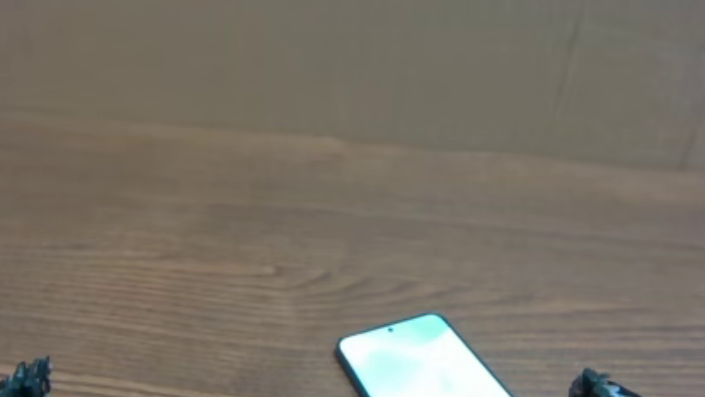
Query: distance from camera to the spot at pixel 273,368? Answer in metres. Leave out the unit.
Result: 0.319
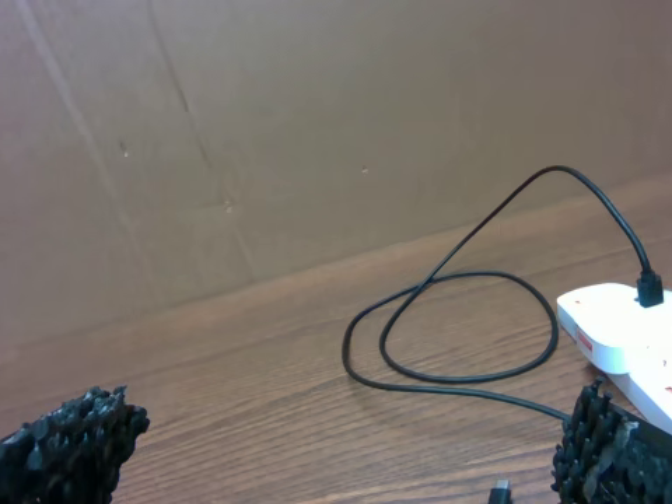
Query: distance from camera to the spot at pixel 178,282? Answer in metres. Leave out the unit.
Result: 0.666
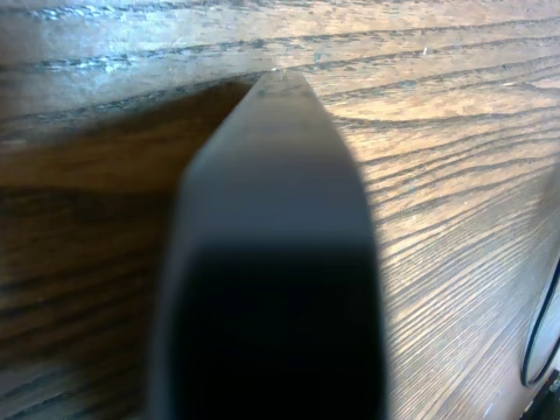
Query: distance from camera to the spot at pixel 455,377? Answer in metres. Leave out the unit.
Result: 0.223
